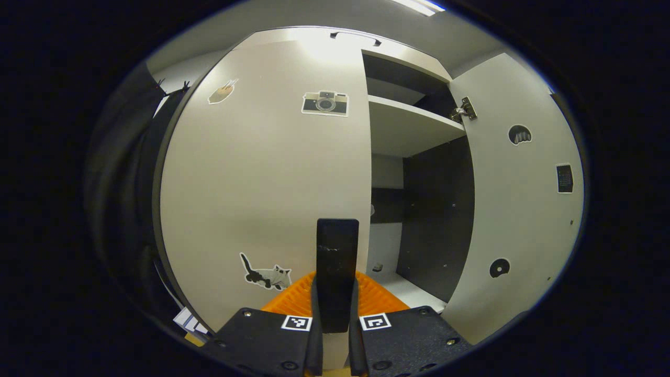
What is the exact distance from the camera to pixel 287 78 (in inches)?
6.40

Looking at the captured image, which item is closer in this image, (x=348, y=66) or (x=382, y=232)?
(x=348, y=66)

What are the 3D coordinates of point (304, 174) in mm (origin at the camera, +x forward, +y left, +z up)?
(154, 27, 18)

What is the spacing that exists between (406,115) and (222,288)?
0.386 meters

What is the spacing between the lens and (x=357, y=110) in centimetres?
17.0

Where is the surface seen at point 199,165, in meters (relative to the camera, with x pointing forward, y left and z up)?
(0.137, 0.146, 0.032)

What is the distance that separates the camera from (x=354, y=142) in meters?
0.165

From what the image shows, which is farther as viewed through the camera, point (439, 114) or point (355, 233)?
point (439, 114)

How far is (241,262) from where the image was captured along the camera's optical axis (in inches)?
5.37

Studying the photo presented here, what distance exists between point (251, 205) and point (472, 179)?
36.3 cm

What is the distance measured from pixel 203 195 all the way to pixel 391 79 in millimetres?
451

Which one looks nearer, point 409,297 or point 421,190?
point 409,297

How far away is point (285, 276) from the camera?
0.468 feet

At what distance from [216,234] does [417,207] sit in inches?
19.45

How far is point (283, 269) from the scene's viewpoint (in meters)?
0.143

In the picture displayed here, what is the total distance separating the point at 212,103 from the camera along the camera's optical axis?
14.6 centimetres

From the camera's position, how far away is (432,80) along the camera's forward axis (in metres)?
0.266
